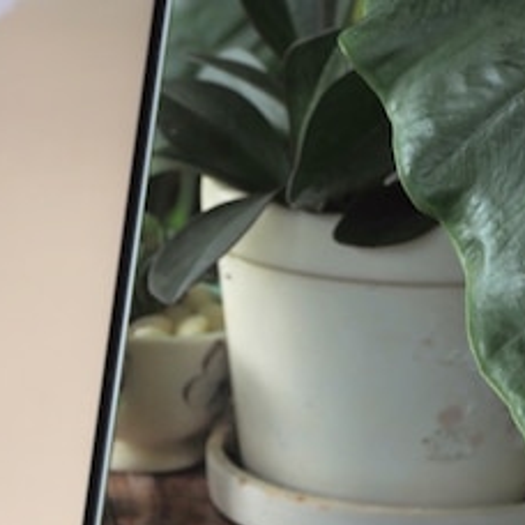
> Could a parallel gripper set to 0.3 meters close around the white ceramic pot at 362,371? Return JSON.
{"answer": true}
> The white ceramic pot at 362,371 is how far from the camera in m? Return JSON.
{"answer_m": 1.28}
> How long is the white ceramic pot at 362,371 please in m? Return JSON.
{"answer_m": 0.19}
